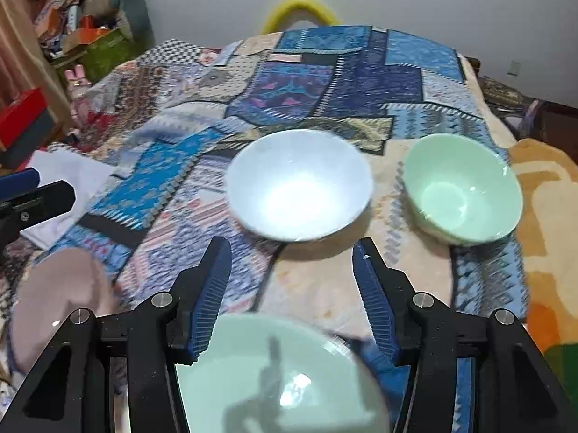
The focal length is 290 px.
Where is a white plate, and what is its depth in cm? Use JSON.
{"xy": [296, 184], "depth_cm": 32.7}
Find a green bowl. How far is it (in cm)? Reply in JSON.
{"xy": [465, 197], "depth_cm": 29.6}
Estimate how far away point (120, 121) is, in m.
0.818
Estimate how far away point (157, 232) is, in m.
0.314
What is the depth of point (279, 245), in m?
0.273
